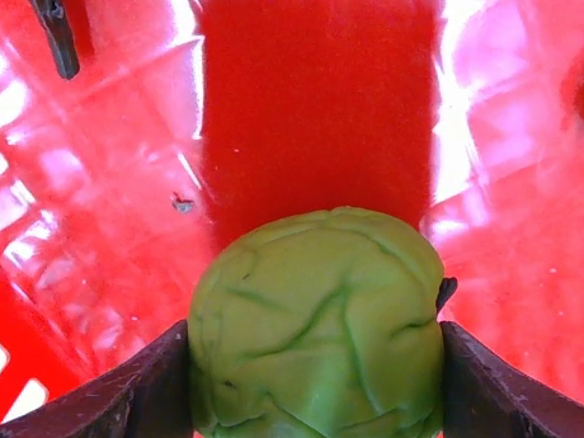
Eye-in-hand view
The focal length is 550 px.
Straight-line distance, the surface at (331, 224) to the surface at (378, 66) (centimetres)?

4.3cm

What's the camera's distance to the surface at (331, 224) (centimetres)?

13.1cm

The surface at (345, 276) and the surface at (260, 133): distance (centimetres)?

5.2cm

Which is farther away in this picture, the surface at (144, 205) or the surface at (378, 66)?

the surface at (144, 205)

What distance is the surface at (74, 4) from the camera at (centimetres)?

13.8cm

